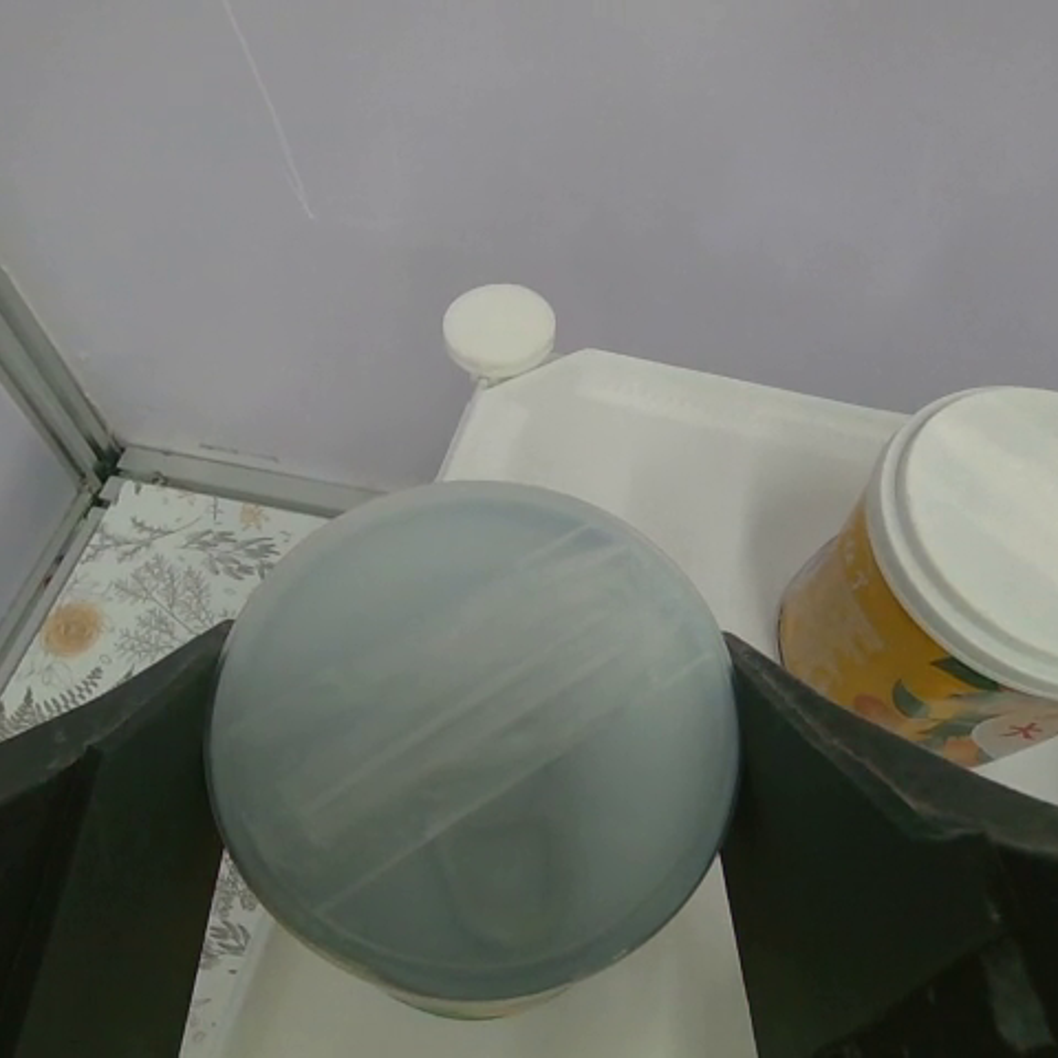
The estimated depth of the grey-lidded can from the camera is 11 centimetres.
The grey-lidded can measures 7 centimetres across.
